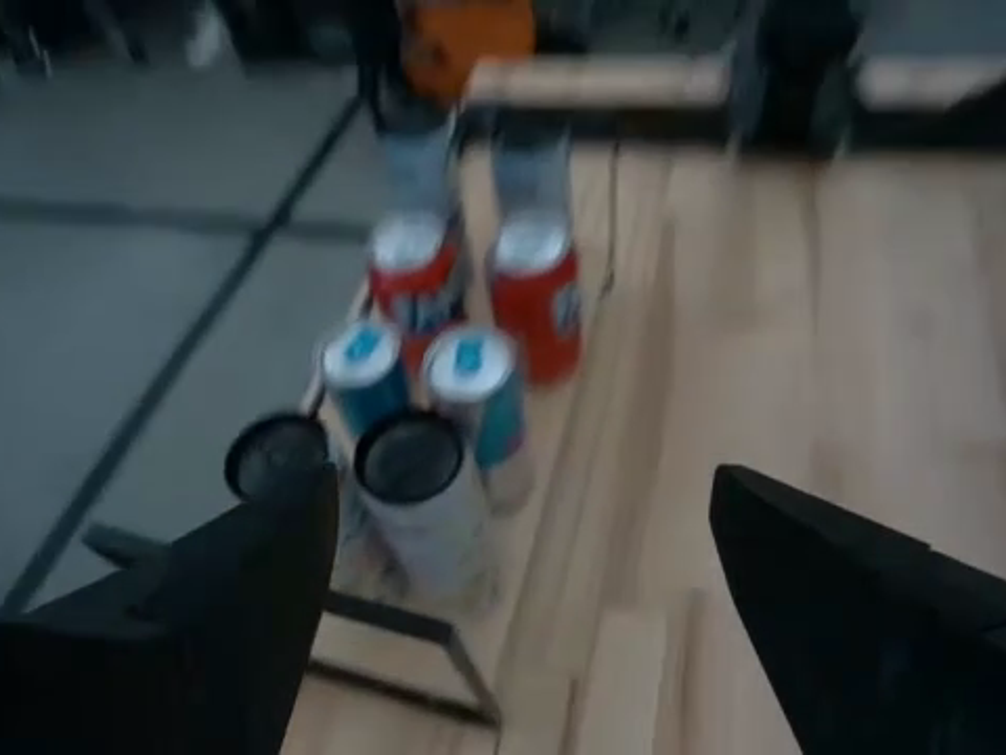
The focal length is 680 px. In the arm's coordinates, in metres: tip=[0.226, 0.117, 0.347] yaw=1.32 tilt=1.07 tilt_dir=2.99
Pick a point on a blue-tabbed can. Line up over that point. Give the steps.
Blue-tabbed can: at (363, 378)
Where the gripper would land: below the picture
Error right in the picture ≈ -0.110 m
Error up in the picture ≈ 0.198 m
Picture right, in the arm's axes = (cos(yaw), sin(yaw)) = (cos(1.32), sin(1.32)) = (0.248, 0.969)
Picture up, in the arm's axes = (-sin(yaw), cos(yaw)) = (-0.969, 0.248)
Move = error right × picture right + error up × picture up = -0.110 × (0.248, 0.969) + 0.198 × (-0.969, 0.248) = (-0.219, -0.057) m
Target = tip + move = (0.226, 0.117) + (-0.219, -0.057) = (0.007, 0.060) m
Distance to move = √((-0.219)² + (-0.057)²) = 0.226 m
Lined up to begin with (within 0.02 m)? 0.226 ≥ 0.02, so no
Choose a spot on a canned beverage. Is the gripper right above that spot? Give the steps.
Canned beverage: at (476, 389)
Where the gripper would land: below the picture
Error right in the picture ≈ -0.044 m
Error up in the picture ≈ 0.179 m
Picture right, in the arm's axes = (cos(yaw), sin(yaw)) = (cos(1.32), sin(1.32)) = (0.248, 0.969)
Picture up, in the arm's axes = (-sin(yaw), cos(yaw)) = (-0.969, 0.248)
Move = error right × picture right + error up × picture up = -0.044 × (0.248, 0.969) + 0.179 × (-0.969, 0.248) = (-0.184, 0.002) m
Target = tip + move = (0.226, 0.117) + (-0.184, 0.002) = (0.042, 0.119) m
Distance to move = √((-0.184)² + 0.002²) = 0.184 m
Lined up (within 0.02 m)? 0.184 ≥ 0.02, so no
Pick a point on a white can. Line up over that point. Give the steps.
White can: at (416, 470)
Where the gripper would land: below the picture
Error right in the picture ≈ -0.069 m
Error up in the picture ≈ 0.117 m
Picture right, in the arm's axes = (cos(yaw), sin(yaw)) = (cos(1.32), sin(1.32)) = (0.248, 0.969)
Picture up, in the arm's axes = (-sin(yaw), cos(yaw)) = (-0.969, 0.248)
Move = error right × picture right + error up × picture up = -0.069 × (0.248, 0.969) + 0.117 × (-0.969, 0.248) = (-0.130, -0.038) m
Target = tip + move = (0.226, 0.117) + (-0.130, -0.038) = (0.096, 0.079) m
Distance to move = √((-0.130)² + (-0.038)²) = 0.135 m
Lined up to begin with (within 0.02 m)? 0.135 ≥ 0.02, so no
